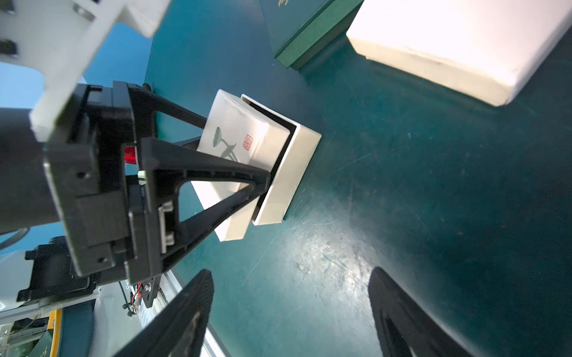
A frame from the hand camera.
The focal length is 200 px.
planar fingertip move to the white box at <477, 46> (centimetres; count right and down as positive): [8, -9]
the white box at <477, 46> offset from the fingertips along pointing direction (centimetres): 4
